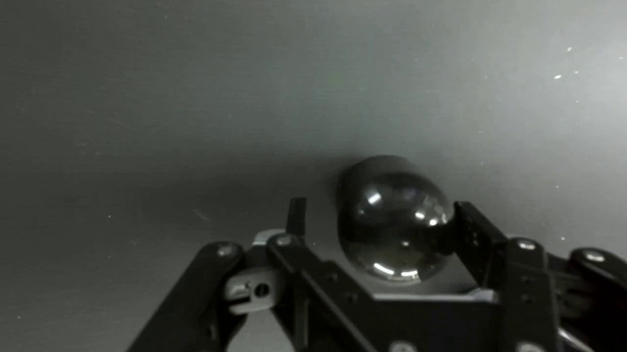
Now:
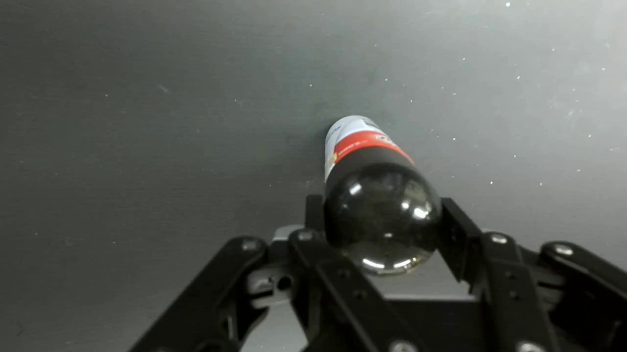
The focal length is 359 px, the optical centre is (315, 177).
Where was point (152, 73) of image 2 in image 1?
[187, 191]
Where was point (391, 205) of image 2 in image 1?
moved
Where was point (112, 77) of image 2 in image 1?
[121, 190]
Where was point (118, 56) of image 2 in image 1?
[135, 161]
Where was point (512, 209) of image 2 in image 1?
out of view
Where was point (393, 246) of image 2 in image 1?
moved
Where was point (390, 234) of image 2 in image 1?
moved
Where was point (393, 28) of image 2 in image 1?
[592, 165]
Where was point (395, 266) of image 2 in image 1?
moved
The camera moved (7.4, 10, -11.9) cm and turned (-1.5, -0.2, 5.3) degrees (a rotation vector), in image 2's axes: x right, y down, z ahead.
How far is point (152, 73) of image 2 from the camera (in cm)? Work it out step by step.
Match in image 1: (187, 191)
Lens distortion: small
With the camera's turn undone = (187, 191) rotated by (1.5, 0.2, -5.3) degrees = (190, 193)
Disparity in y = 193 - 73 = 120 px
Pixels from centre = 193 - 177 = 16 px
Depth = (focal length × move down - pixels from centre × move ahead) / disparity = (359 × 10 - 16 × (-11.9)) / 120 = (3590 - (-190.4)) / 120 = 3780.4 / 120 = 31.5 cm
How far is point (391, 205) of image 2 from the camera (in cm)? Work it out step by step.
Match in image 1: it moved, so can't triangulate
Depth by eye ≈ 14.5 cm
